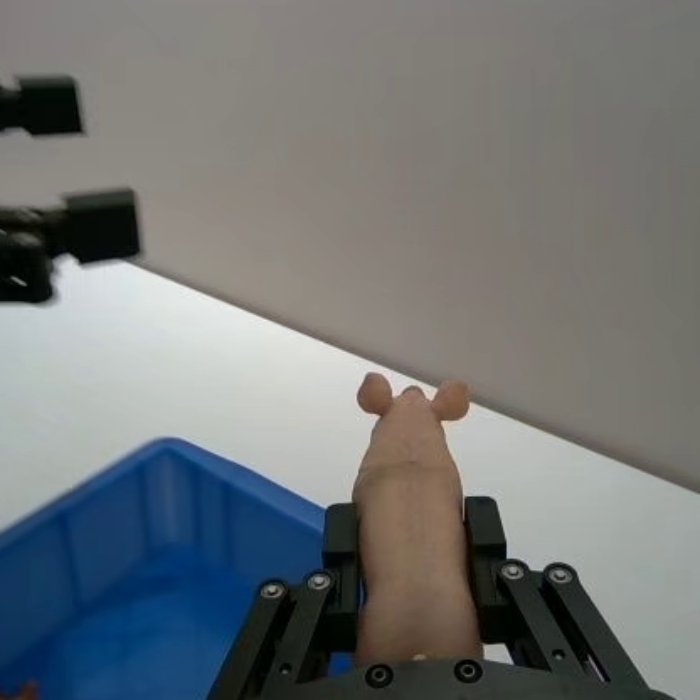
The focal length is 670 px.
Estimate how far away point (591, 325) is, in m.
0.490
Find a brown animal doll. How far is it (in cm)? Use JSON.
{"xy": [419, 615], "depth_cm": 13.4}
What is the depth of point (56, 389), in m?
0.515
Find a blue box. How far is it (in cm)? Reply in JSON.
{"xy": [113, 598], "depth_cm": 34.7}
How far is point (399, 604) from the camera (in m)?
0.137
